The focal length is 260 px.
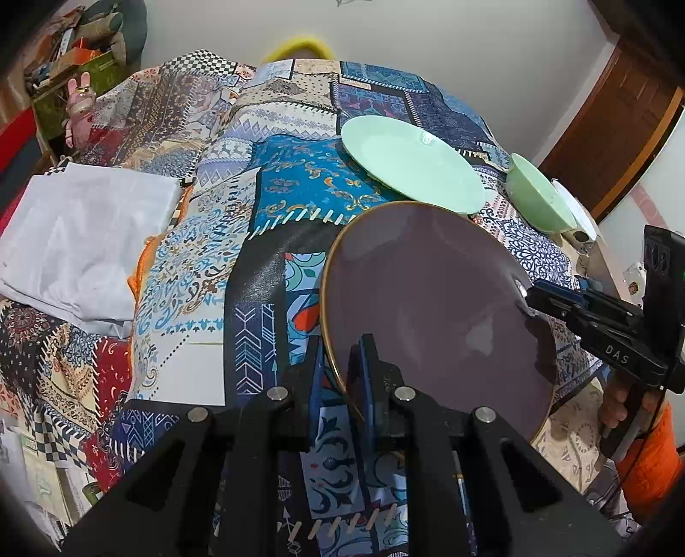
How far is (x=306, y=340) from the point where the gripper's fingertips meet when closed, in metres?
0.024

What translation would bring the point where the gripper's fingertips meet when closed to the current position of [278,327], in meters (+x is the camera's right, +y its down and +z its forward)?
(-0.036, -0.006, 0.015)

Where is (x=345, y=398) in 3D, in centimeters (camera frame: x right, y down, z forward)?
(0.1, 5.4, 10.8)

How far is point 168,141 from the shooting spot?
1.440 feet

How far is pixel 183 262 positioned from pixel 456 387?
228 mm

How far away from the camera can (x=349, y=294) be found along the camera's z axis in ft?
0.458

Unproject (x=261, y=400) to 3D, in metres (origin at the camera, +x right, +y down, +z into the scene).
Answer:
(-0.025, 0.038, 0.072)

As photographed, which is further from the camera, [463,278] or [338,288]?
[463,278]

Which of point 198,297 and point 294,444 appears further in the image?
point 198,297

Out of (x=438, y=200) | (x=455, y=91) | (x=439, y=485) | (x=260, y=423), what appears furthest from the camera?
(x=455, y=91)

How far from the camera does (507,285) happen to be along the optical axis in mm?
192

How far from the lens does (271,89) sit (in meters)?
0.453

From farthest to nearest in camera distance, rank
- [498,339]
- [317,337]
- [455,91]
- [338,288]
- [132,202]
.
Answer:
[455,91], [132,202], [498,339], [338,288], [317,337]

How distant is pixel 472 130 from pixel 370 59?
0.998m

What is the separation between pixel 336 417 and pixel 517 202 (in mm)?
337

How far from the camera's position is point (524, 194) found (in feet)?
0.876

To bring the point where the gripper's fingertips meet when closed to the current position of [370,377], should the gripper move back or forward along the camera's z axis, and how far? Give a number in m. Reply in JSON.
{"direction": "back", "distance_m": 0.044}

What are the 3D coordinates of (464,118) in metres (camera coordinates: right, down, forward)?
(0.331, -0.434, 0.564)

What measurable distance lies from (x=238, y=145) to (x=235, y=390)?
0.358 m

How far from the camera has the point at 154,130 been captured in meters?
0.458

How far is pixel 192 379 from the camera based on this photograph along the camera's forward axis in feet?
0.400

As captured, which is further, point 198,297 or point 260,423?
point 198,297

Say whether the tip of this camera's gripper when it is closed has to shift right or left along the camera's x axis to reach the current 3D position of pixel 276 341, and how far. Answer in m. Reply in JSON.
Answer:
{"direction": "left", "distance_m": 0.037}

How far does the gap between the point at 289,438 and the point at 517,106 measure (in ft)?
7.408

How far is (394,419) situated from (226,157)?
0.389 meters

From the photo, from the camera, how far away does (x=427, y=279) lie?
6.69 inches

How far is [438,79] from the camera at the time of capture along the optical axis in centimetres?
119.1
